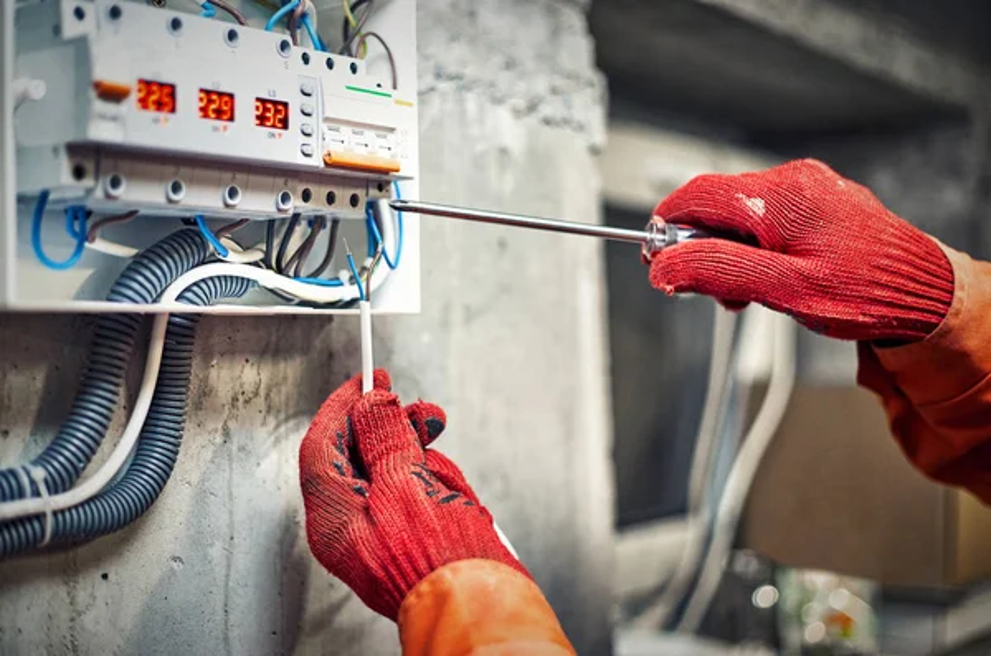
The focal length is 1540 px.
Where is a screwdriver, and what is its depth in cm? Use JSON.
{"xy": [554, 225], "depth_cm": 88.6}
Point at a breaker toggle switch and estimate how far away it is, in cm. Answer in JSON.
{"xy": [360, 162], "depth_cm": 85.1}
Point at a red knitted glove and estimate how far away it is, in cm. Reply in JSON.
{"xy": [806, 253], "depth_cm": 92.8}
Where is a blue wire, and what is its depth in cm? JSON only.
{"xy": [379, 235], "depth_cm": 91.7}
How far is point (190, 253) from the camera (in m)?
0.846
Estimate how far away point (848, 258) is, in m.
0.924
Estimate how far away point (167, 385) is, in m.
0.867
